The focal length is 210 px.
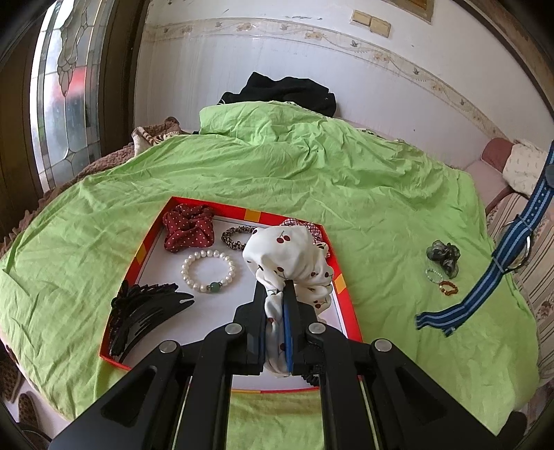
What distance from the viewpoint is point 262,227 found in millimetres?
358

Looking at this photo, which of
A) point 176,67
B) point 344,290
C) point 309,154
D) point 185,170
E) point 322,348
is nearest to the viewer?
point 322,348

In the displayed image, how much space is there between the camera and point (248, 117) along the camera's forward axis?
580mm

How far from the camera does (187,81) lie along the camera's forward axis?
2.487ft

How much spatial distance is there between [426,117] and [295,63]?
2.088 ft

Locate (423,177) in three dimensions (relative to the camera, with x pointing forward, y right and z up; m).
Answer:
(0.574, 0.499, 0.181)

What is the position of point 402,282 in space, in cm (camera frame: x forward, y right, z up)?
(33.5, 23.4, -9.4)

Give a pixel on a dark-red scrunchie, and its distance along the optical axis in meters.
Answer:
(187, 227), 0.271 meters

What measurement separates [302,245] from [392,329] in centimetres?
24.9

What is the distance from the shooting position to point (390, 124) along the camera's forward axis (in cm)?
76.0

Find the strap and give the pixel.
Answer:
(499, 267)

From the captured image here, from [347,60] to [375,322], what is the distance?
926 millimetres

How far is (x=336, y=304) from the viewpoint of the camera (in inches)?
10.52

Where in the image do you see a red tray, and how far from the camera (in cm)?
(346,305), 24.9 cm

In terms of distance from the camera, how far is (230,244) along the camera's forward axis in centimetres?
29.7

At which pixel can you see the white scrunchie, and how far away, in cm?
[294,256], 10.8 cm

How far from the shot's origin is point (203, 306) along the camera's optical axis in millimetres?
218

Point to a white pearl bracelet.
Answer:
(208,272)

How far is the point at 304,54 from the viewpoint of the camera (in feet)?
2.12

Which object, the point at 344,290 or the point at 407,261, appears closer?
the point at 344,290

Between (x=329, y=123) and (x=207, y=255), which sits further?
(x=329, y=123)

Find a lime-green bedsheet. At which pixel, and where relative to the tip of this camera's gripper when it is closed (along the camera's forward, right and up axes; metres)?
(346,180), offset (0.459, 0.209, 0.184)

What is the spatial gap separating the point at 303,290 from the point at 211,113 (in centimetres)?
67.9
